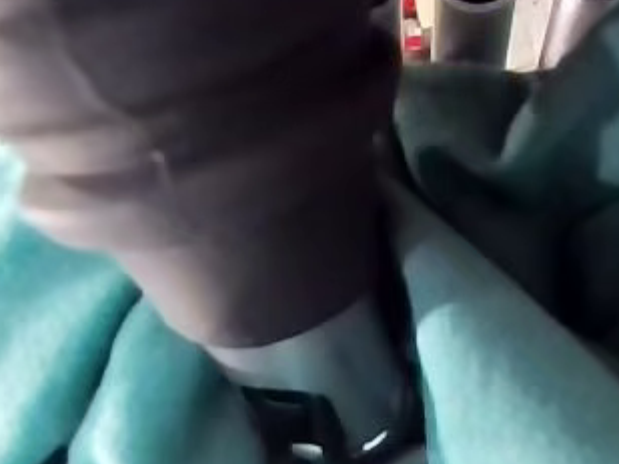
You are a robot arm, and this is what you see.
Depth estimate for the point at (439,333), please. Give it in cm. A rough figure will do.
7
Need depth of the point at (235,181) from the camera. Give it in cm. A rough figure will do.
7
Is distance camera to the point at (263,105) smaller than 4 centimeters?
No.
